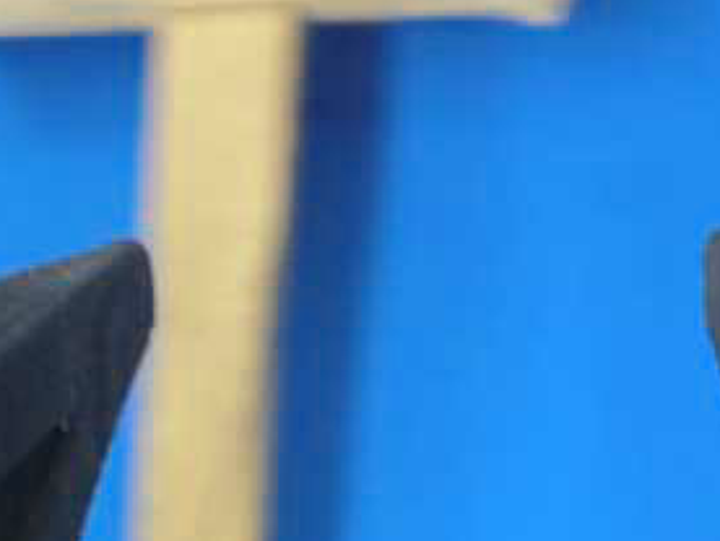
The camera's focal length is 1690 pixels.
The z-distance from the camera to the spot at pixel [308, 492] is 28.3 centimeters.
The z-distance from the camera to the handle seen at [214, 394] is 27.9 centimeters.
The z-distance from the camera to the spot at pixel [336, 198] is 30.0 centimeters.
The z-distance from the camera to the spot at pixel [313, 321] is 29.3 centimeters.
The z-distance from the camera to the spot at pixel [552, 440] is 28.2 centimeters.
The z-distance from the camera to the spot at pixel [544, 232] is 29.3 centimeters.
